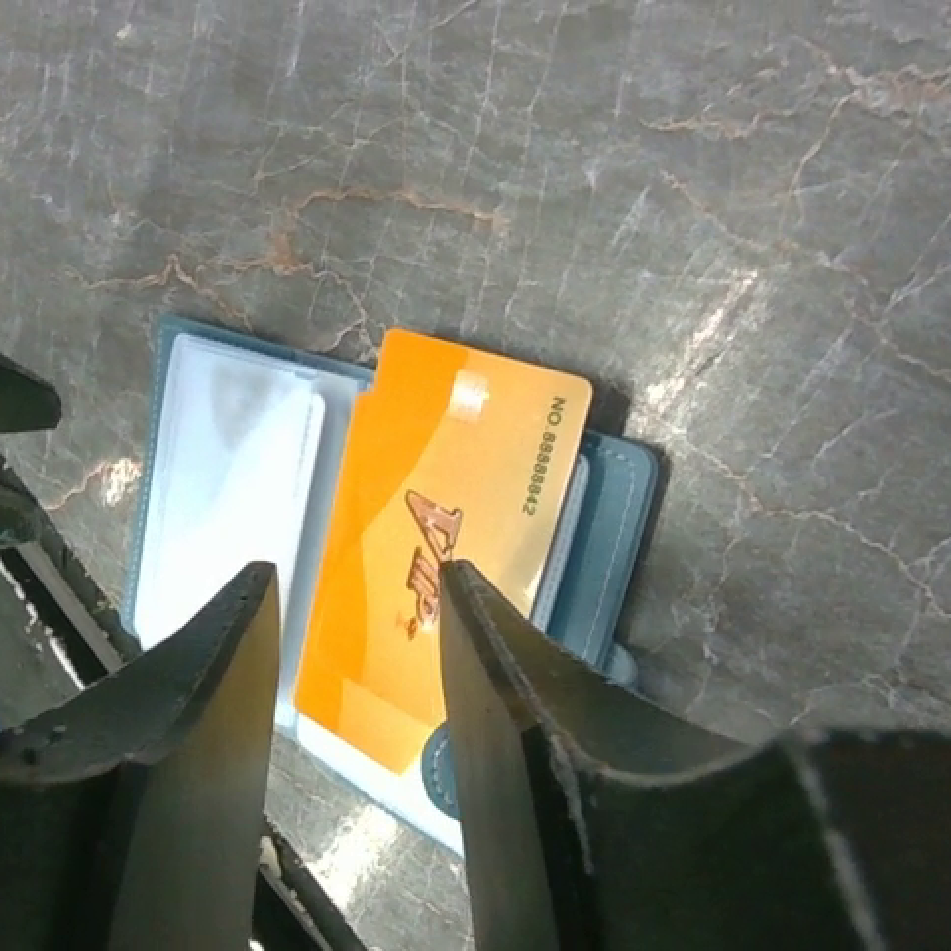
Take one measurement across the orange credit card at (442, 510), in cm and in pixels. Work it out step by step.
Actual size ~ 10.0 cm
Endpoints: (375, 759), (486, 353)
Size in pixels = sqrt((486 - 375)**2 + (759 - 353)**2) = 421 px
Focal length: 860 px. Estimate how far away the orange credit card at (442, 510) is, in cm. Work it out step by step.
Depth = focal length * actual size / size in pixels = 860 * 10.0 / 421 = 20.4 cm
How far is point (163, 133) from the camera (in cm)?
26.3
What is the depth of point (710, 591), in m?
0.166
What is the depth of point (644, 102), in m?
0.169
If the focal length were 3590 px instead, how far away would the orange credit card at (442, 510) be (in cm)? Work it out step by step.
Depth = focal length * actual size / size in pixels = 3590 * 10.0 / 421 = 85.3 cm
